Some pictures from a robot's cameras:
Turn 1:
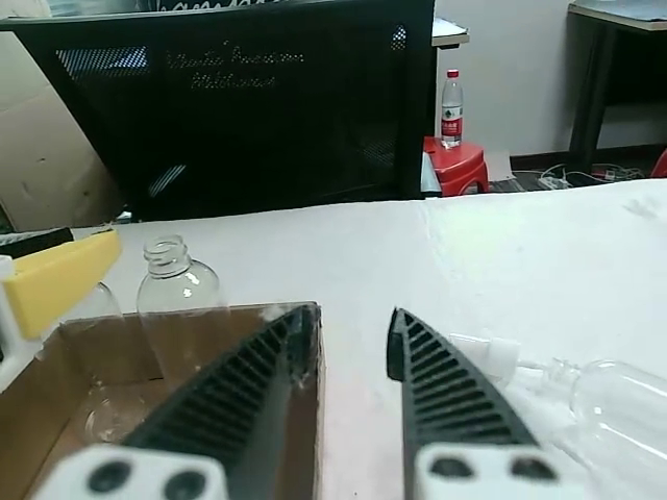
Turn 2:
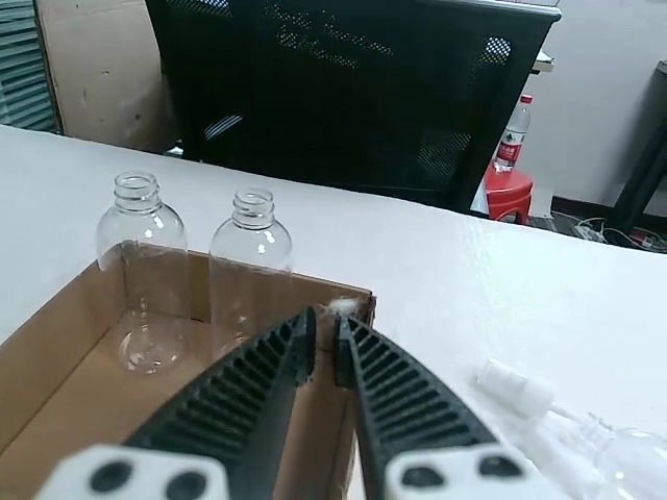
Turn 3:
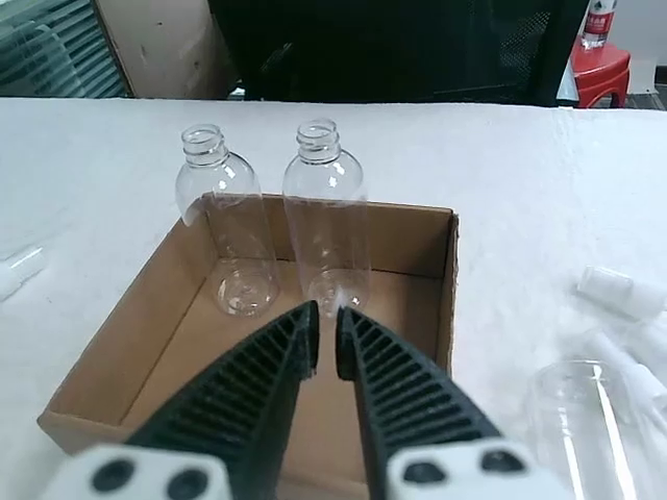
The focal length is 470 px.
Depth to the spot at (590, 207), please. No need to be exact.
0.37 meters
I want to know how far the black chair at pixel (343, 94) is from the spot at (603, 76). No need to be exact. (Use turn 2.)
1.82 meters
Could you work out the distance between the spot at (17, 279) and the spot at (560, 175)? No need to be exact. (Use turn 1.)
2.40 meters
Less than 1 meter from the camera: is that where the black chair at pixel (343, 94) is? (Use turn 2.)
yep
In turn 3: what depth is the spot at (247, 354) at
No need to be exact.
0.11 meters
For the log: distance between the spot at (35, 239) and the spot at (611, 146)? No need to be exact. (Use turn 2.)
2.36 meters
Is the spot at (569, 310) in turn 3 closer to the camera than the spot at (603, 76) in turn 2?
yep
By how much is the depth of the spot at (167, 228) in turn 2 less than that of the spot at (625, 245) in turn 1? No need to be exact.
0.16 meters
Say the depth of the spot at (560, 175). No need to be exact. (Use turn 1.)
2.25 meters
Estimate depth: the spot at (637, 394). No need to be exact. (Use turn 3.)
0.24 meters
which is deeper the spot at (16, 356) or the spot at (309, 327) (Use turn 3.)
the spot at (16, 356)
